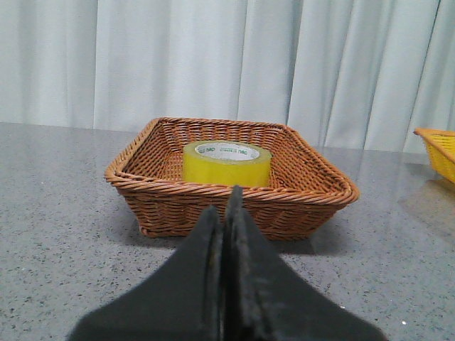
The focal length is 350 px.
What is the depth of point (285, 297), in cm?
6.4
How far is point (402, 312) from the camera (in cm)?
27.0
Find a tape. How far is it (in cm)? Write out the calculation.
Position in the image: (218, 161)
Edge pixels: (182, 159), (269, 166)
Apparent span = √((269 − 182)² + (166 − 159)²) = 87 px
Real span ≈ 10.5 cm
Distance = focal length × real span / apparent span = 350 × 10.5 / 87 = 42.2 cm
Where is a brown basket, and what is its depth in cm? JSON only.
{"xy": [286, 211], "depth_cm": 32.0}
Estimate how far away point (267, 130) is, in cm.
62.7
